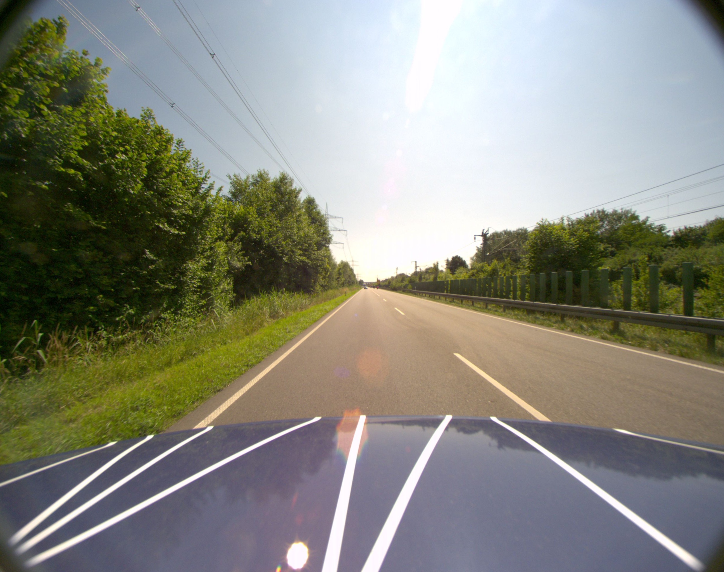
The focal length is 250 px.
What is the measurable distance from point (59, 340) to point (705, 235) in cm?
5489

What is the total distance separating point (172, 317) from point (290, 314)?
6.09 meters

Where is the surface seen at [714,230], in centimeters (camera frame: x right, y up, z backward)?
(4156, 690, -3011)

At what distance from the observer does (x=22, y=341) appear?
4.94m

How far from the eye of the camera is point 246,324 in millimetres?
9694

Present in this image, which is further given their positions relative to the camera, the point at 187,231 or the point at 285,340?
the point at 187,231

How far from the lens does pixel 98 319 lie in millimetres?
6968

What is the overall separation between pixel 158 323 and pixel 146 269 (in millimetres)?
1839

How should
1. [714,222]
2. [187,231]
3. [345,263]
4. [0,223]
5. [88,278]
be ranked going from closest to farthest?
1. [0,223]
2. [88,278]
3. [187,231]
4. [714,222]
5. [345,263]

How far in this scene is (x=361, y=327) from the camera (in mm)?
10287

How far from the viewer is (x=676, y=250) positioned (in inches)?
1220

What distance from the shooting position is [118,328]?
673 centimetres

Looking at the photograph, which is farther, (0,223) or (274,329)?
(274,329)

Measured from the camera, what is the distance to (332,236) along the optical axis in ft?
94.9

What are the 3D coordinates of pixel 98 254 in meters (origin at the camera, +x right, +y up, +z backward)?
(-6.58, 0.84, -6.31)

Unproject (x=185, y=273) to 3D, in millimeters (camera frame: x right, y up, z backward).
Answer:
(-6392, 537, -9155)

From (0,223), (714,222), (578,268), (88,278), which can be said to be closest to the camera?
(0,223)

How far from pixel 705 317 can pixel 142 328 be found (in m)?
16.1

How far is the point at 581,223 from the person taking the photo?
13765 millimetres

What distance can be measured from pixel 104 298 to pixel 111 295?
145 mm

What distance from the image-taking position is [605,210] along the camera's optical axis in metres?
48.7

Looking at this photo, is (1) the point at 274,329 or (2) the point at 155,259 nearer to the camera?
(2) the point at 155,259

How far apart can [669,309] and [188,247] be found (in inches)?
696
